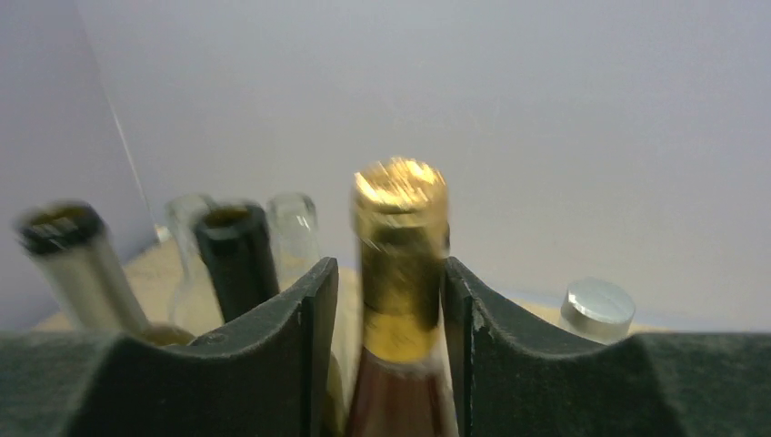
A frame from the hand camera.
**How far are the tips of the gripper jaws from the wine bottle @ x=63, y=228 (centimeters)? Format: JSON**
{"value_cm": 13.5}

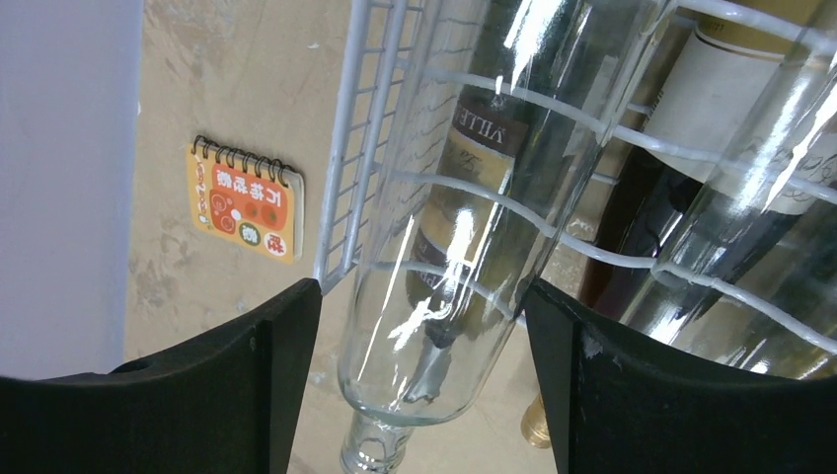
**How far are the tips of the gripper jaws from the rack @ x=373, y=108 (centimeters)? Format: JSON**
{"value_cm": 6.4}

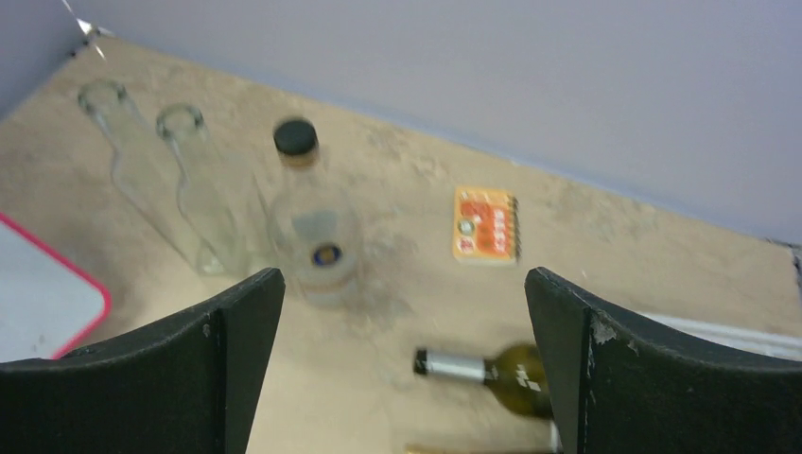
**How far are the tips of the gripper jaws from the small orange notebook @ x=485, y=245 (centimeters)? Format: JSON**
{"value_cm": 38.9}

